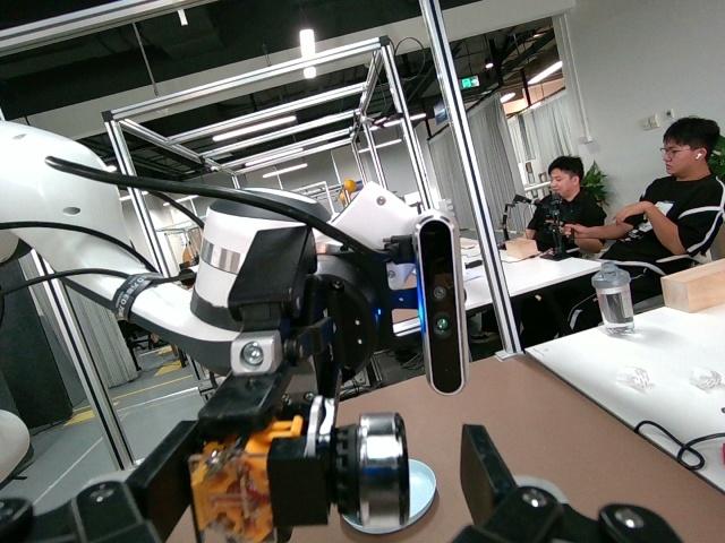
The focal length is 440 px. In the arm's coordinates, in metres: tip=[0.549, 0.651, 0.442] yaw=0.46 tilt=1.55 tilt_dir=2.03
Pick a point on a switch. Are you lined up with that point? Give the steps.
Switch: pixel (341, 468)
Spot straight below the gripper: (336, 432)
Error right in the picture ≈ 0.001 m
Error up in the picture ≈ -0.014 m
Picture right, in the arm's axes = (cos(yaw), sin(yaw)) = (cos(0.46), sin(0.46)) = (0.896, 0.444)
Picture up, in the arm's axes = (-sin(yaw), cos(yaw)) = (-0.444, 0.896)
Move = error right * picture right + error up * picture up = 0.001 * (0.896, 0.444) + (-0.014) * (-0.444, 0.896) = (0.007, -0.012) m
Goal = tip + move = (0.549, 0.651) + (0.007, -0.012) = (0.556, 0.639) m
Distance to move = sqrt(0.007^2 + (-0.012)^2) = 0.014 m
Lined up (within 0.02 m)? 0.014 < 0.02, so yes
